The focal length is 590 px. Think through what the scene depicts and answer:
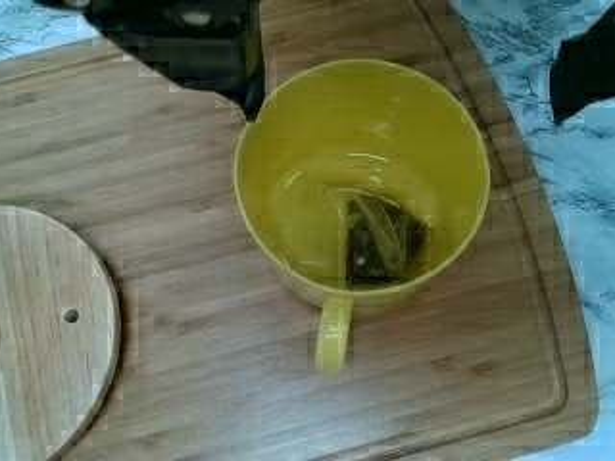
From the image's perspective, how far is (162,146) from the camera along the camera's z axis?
13.62 inches

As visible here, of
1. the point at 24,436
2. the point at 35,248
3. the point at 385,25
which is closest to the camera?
the point at 24,436

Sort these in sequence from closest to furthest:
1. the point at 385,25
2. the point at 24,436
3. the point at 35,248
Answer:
the point at 24,436
the point at 35,248
the point at 385,25

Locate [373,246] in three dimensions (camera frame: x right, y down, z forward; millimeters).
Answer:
(34, 8, 305)

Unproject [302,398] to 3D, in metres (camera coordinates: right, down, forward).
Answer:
(-0.002, 0.085, 0.301)

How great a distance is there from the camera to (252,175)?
0.282m

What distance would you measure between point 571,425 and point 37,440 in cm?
25.6

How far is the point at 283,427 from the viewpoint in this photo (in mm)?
297

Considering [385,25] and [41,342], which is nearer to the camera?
[41,342]

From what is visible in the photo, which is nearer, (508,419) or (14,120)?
(508,419)

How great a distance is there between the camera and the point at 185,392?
0.994ft

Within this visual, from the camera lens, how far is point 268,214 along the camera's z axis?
0.310m

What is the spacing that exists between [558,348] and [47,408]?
252mm

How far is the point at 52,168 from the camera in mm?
343

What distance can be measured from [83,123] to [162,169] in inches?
2.31

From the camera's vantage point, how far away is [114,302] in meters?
0.297

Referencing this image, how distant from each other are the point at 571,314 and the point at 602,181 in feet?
0.290

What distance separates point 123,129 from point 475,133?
20.7 centimetres

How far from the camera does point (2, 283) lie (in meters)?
0.297

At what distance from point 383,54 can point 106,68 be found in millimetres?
171

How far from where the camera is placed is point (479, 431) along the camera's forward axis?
0.969 ft

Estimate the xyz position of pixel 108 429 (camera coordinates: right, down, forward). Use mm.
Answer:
(-100, 100, 298)
